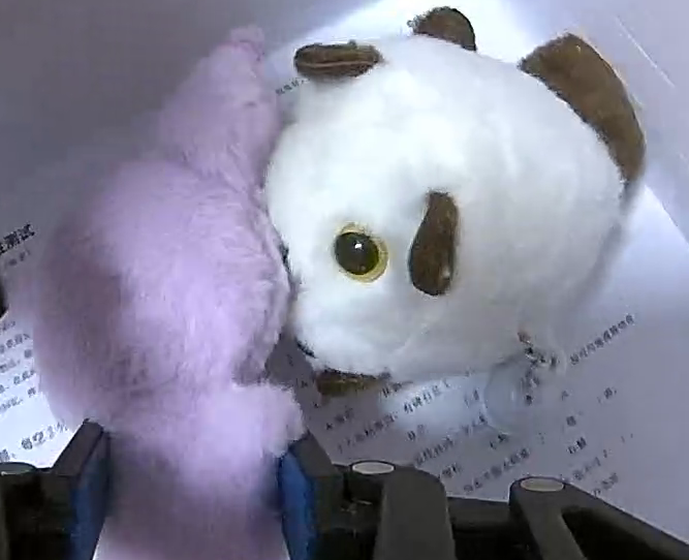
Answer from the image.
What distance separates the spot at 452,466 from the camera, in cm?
Approx. 19.7 cm
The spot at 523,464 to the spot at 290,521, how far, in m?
Approx. 0.097 m
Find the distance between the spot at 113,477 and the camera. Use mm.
Approx. 128 mm
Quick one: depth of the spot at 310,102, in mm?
Approx. 159 mm
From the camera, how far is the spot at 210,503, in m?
Approx. 0.124 m
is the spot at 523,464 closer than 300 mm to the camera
Yes
